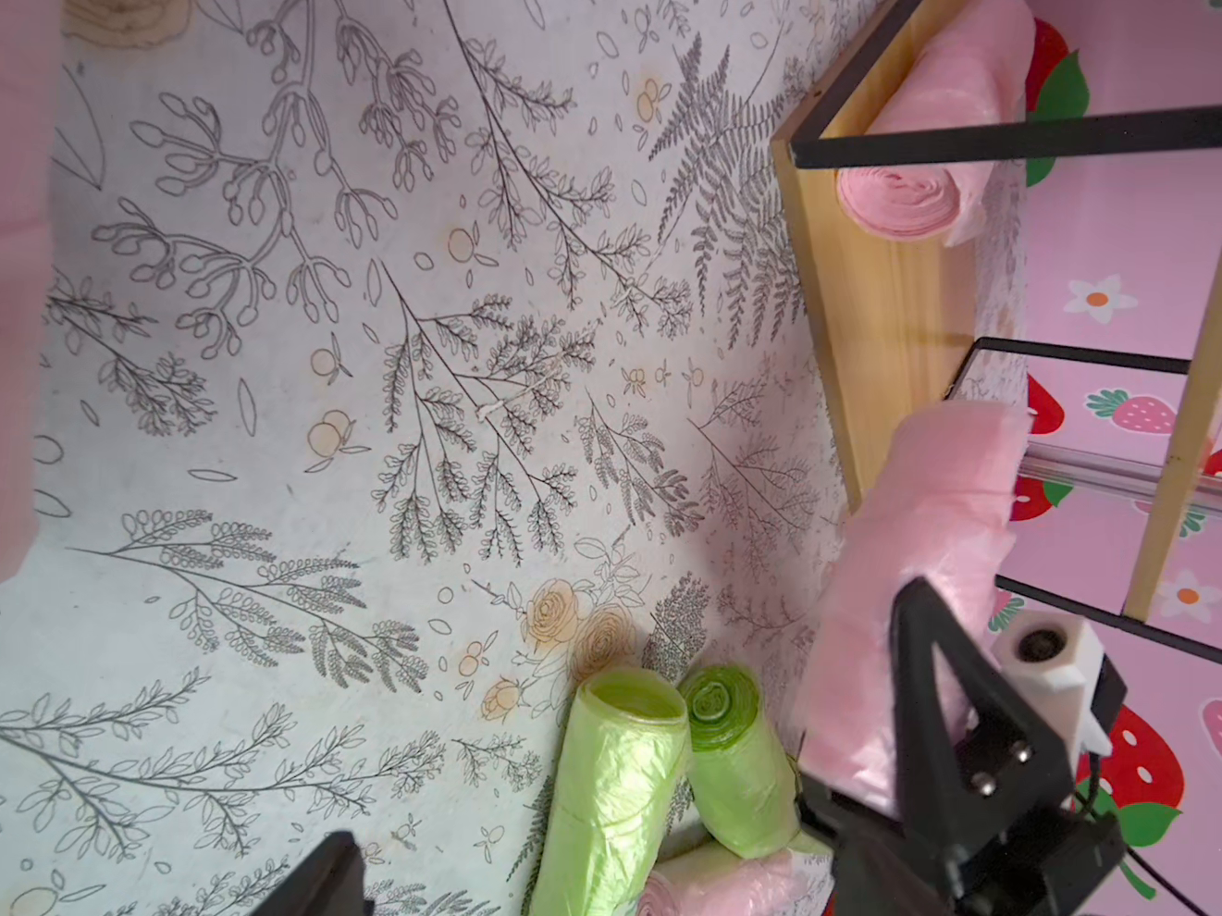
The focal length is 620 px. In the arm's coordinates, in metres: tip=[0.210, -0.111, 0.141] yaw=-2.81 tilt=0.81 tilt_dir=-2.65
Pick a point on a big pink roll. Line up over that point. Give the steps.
Big pink roll: at (961, 85)
Spot straight below the gripper: (291, 575)
Offset right in the picture ≈ 0.292 m
Offset up in the picture ≈ 0.149 m
Picture right, in the arm's axes = (cos(yaw), sin(yaw)) = (cos(-2.81), sin(-2.81)) = (-0.946, -0.326)
Picture up, in the arm's axes = (-sin(yaw), cos(yaw)) = (0.326, -0.946)
Move = offset right × picture right + offset up × picture up = 0.292 × (-0.946, -0.326) + 0.149 × (0.326, -0.946) = (-0.228, -0.236) m
Target = tip + move = (0.210, -0.111) + (-0.228, -0.236) = (-0.018, -0.347) m
Distance to move = √((-0.228)² + (-0.236)²) = 0.328 m
Lined up already (within 0.02 m)? 0.328 ≥ 0.02, so no
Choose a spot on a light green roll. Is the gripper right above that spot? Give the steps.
Light green roll: at (746, 784)
Spot straight below the gripper: (291, 575)
Offset right in the picture ≈ 0.187 m
Offset up in the picture ≈ -0.168 m
Picture right, in the arm's axes = (cos(yaw), sin(yaw)) = (cos(-2.81), sin(-2.81)) = (-0.946, -0.326)
Picture up, in the arm's axes = (-sin(yaw), cos(yaw)) = (0.326, -0.946)
Move = offset right × picture right + offset up × picture up = 0.187 × (-0.946, -0.326) + (-0.168) × (0.326, -0.946) = (-0.232, 0.098) m
Target = tip + move = (0.210, -0.111) + (-0.232, 0.098) = (-0.022, -0.013) m
Distance to move = √((-0.232)² + 0.098²) = 0.252 m
Lined up (within 0.02 m)? 0.252 ≥ 0.02, so no
